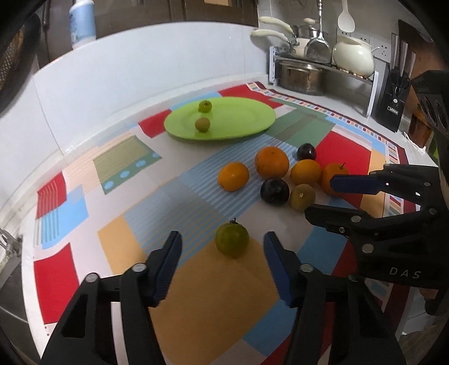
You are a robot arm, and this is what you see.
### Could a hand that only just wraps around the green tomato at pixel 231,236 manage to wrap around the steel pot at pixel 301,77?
No.

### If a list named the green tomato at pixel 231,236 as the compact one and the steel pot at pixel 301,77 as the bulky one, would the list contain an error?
No.

